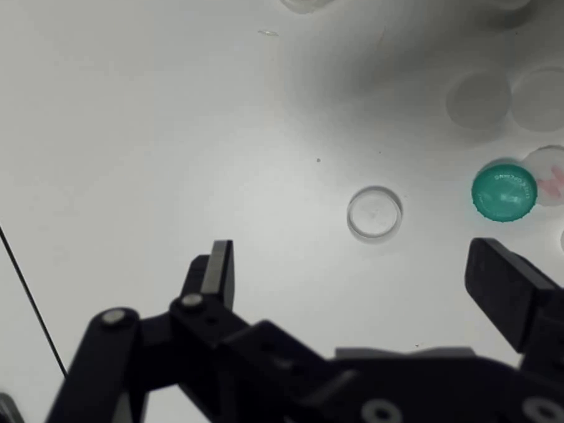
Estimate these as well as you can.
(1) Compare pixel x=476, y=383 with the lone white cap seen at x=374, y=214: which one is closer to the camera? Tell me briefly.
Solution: It's pixel x=476, y=383.
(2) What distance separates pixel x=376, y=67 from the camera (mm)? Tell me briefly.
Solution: Looks like 302 mm.
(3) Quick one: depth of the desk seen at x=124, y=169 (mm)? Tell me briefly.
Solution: Depth: 350 mm.
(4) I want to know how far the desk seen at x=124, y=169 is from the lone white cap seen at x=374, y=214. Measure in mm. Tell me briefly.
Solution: 205 mm
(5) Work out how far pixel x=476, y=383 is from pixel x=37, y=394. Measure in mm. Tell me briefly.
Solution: Just about 476 mm.
